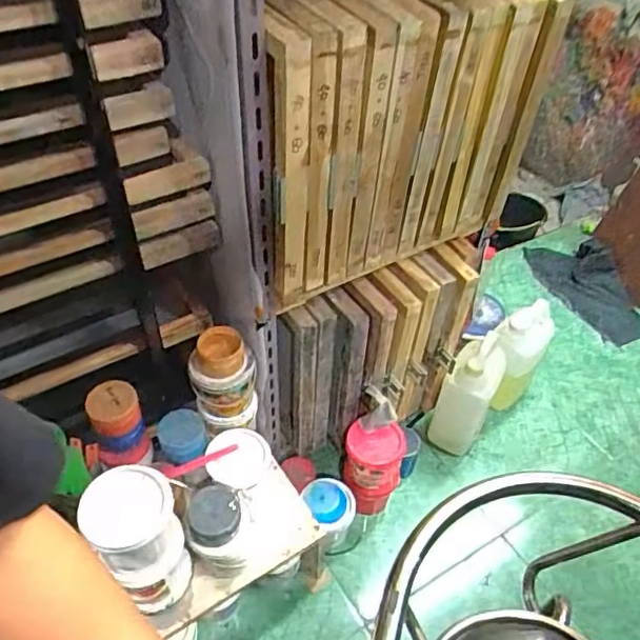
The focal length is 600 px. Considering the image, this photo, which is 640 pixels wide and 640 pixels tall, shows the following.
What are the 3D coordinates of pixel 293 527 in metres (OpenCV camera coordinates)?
(-0.055, 0.424, 1.225)

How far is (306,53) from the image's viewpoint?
76.2 centimetres

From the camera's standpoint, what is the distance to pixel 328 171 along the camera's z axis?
90.5cm

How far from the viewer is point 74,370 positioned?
1181 mm

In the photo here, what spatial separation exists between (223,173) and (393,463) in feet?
2.400

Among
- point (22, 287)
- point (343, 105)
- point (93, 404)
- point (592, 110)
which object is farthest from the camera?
point (592, 110)

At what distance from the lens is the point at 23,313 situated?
104.4cm

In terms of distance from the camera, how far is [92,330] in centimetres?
117.1

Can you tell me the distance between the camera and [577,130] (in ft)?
8.683

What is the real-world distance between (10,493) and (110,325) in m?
0.903

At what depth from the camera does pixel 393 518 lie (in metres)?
1.507

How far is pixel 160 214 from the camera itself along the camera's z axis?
41.27 inches

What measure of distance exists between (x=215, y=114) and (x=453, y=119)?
15.75 inches

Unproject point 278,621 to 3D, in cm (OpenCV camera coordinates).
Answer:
(-9.2, 66.9, 133.1)

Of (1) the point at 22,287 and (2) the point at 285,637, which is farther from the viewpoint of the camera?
(2) the point at 285,637

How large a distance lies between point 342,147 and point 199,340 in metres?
0.524

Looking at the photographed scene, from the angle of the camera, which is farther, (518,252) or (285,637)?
(518,252)

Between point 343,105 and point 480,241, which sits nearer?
point 343,105

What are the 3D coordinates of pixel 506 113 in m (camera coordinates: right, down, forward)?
(0.333, -0.369, 1.071)

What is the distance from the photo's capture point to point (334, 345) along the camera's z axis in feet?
4.012

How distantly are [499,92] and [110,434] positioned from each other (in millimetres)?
923

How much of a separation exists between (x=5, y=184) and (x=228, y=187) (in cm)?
38.0

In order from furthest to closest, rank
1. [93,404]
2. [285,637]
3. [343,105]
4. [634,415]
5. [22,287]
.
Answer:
[634,415] → [285,637] → [93,404] → [22,287] → [343,105]
